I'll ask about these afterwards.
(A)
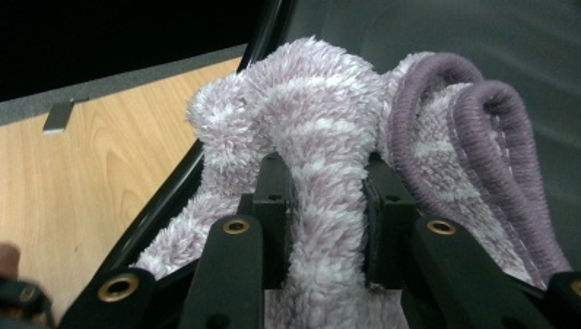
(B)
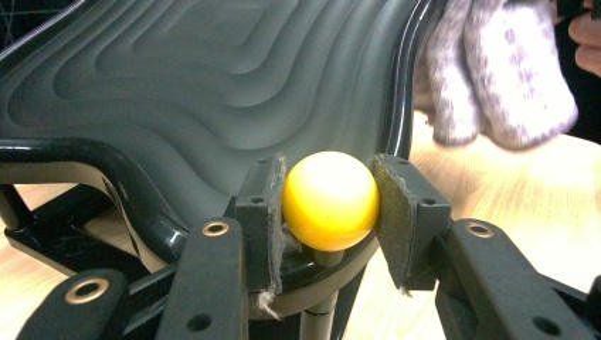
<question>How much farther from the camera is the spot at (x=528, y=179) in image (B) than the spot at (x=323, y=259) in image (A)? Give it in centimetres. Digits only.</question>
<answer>26.9</answer>
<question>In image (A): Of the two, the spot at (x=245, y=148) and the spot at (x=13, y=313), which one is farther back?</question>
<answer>spot at (x=13, y=313)</answer>
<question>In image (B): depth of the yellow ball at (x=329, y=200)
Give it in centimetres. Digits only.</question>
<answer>8.6</answer>
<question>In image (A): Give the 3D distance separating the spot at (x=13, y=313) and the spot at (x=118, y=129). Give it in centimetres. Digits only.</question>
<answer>23.9</answer>
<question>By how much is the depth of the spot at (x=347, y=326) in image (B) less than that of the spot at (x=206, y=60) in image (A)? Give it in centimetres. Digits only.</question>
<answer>109.0</answer>
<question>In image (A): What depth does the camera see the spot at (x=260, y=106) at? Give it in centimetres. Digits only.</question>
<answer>11.0</answer>
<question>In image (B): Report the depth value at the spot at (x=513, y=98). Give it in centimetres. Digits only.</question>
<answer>19.8</answer>
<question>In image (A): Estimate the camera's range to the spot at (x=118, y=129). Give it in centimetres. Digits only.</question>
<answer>34.2</answer>
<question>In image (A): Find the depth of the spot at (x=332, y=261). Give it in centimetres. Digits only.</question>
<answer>8.2</answer>
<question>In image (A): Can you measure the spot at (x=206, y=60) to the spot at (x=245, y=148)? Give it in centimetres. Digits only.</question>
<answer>128.6</answer>
